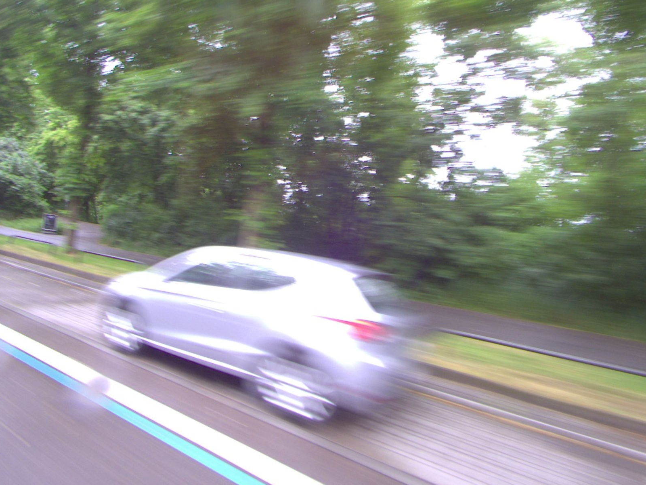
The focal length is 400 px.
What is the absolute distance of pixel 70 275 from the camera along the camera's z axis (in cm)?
1013

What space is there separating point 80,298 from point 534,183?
559 inches

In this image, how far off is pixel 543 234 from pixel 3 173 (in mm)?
33665

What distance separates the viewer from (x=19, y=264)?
11218mm

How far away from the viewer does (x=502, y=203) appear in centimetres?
1189

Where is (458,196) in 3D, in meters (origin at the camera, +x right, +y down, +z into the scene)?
(4.41, -1.44, 12.88)

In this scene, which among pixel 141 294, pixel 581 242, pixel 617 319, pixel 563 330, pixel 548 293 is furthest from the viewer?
pixel 581 242

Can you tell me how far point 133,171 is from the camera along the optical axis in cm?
2497

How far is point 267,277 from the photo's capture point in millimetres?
4182

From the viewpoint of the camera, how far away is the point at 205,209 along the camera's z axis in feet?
67.9

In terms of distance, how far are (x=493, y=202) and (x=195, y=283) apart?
10014 mm

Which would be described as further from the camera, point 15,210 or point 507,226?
point 15,210

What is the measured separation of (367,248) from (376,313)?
11.9 meters

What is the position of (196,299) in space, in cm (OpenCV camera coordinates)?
(-133, 58, 419)

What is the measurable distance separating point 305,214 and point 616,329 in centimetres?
1337

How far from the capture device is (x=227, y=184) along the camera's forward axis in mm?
21817

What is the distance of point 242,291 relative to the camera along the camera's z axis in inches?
156

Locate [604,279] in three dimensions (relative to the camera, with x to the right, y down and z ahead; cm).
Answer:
(677, 85, 940)

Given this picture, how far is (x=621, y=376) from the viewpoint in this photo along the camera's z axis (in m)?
5.43

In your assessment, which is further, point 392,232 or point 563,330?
point 392,232

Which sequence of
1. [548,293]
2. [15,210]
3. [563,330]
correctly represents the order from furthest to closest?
1. [15,210]
2. [548,293]
3. [563,330]

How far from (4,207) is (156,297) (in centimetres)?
3293

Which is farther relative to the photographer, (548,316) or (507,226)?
(507,226)
